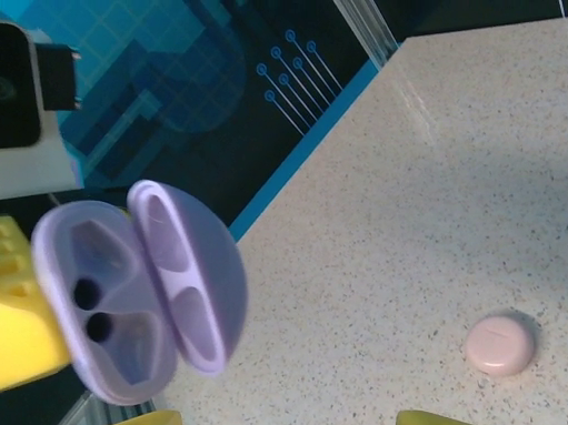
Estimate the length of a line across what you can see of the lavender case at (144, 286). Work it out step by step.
Real size ~ 4.4 cm
Endpoints: (58, 320), (238, 251)
Size in the image = sqrt((238 - 58)**2 + (320 - 251)**2) = 193 px
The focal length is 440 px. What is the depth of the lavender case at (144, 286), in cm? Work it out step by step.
Depth = focal length * real size / size in the image = 440 * 4.4 / 193 = 10.0 cm
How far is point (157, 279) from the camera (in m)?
0.10
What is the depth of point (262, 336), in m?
0.54
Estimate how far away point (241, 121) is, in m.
0.73
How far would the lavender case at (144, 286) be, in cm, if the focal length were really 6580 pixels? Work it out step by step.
Depth = focal length * real size / size in the image = 6580 * 4.4 / 193 = 150.0 cm
